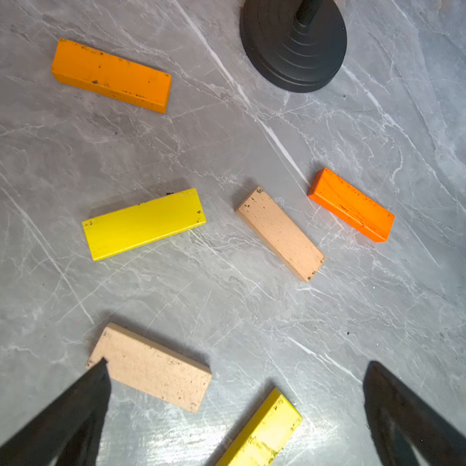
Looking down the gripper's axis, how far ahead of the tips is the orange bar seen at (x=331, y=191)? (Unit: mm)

176 mm

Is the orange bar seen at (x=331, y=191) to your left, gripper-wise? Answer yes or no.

no

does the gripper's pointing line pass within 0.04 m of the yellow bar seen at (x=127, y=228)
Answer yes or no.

no

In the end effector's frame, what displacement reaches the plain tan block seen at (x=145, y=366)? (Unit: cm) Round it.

left by 7 cm; down by 9 cm; forward by 7 cm

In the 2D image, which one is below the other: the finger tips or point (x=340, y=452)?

point (x=340, y=452)

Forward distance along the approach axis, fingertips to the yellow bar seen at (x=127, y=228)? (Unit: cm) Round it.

12 cm

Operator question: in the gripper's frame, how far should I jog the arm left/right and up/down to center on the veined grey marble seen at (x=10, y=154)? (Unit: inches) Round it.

left by 7 in; up by 2 in

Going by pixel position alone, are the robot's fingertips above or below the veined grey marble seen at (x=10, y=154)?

below

